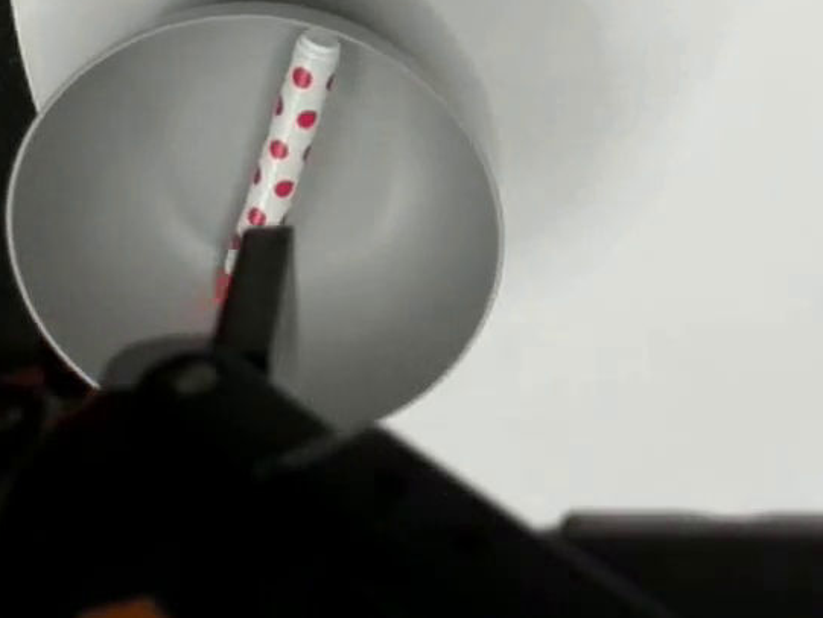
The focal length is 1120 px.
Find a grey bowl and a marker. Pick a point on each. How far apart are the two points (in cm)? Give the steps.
Grey bowl: pixel (133, 187), depth ≈ 42.9 cm
Marker: pixel (282, 148), depth ≈ 42.0 cm
Gap across the image ≈ 6.0 cm
Depth gap = 42.9 − 42.0 = 0.9 cm
Straight-line distance = √(gap across the image² + depth gap²) = √(6.0² + 0.9²) = 6.1 cm
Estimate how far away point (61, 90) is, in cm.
34.8
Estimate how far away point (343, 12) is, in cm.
42.0
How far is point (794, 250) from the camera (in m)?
0.470
